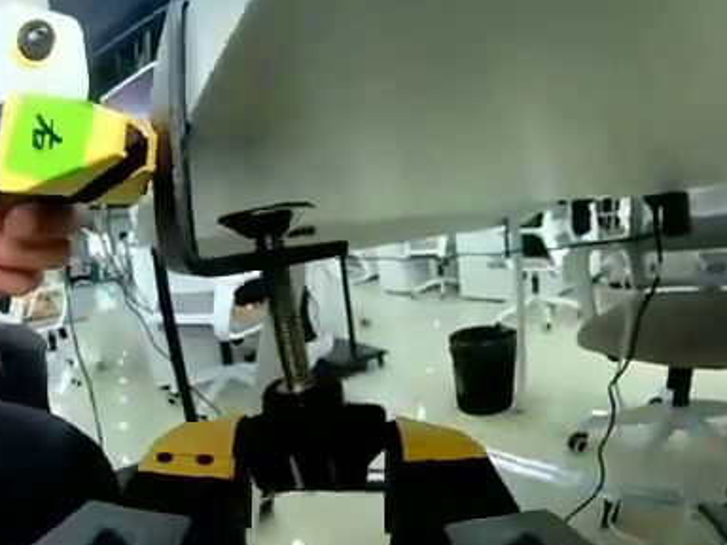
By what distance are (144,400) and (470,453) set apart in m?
2.063

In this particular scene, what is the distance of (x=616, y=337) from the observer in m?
0.715

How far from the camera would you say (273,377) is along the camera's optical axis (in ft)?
2.360

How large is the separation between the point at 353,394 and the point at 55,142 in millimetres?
1800

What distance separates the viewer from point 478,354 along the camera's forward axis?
1338 mm

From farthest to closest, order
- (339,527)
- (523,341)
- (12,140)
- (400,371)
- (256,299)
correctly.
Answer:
(400,371) > (256,299) > (523,341) > (339,527) > (12,140)

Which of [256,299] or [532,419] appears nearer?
[532,419]

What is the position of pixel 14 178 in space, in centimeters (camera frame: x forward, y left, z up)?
(6.8, 8.5, 2.0)

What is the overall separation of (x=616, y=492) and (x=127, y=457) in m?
1.566

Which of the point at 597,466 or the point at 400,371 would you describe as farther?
the point at 400,371

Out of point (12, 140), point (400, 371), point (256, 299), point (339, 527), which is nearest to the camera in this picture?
point (12, 140)

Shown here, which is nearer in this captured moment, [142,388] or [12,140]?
[12,140]

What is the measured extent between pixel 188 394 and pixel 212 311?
50.4 cm

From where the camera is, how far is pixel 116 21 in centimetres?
71.8

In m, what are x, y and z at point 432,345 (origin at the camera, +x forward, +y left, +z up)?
(2.324, -0.411, -0.435)

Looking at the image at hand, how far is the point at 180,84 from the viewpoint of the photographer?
0.060 m

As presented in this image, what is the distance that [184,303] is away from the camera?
1.438 m

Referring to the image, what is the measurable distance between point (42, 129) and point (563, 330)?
96.10 inches

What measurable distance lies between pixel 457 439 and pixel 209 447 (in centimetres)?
6.0

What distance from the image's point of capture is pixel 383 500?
95.8 cm

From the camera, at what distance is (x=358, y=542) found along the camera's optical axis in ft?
2.612

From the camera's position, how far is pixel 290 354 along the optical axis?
0.312 ft

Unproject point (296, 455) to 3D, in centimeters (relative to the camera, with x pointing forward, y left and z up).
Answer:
(9.1, 1.6, -4.6)
